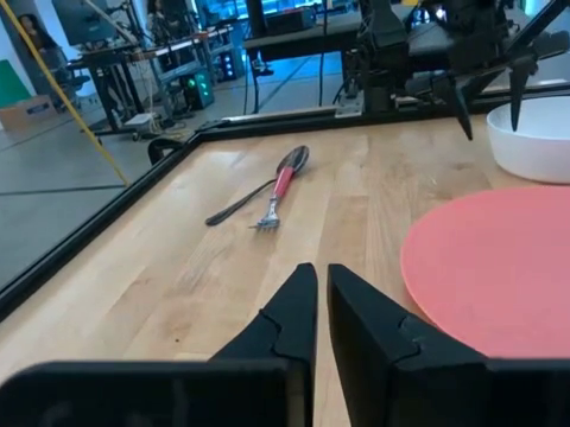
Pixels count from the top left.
Input: Let me know the depth of the spot at (121, 260).
Output: Roughly 44.8 centimeters.
Input: camera to the spot at (401, 136) distance pls
Output: Roughly 64.4 centimeters.
Input: For this image, determine the depth of the spot at (20, 148).
Output: Roughly 479.5 centimeters.
Input: Camera distance of the spot at (504, 273)?
Output: Roughly 31.7 centimeters.
Input: Depth reading at the spot at (380, 165)?
Output: Roughly 55.5 centimeters.
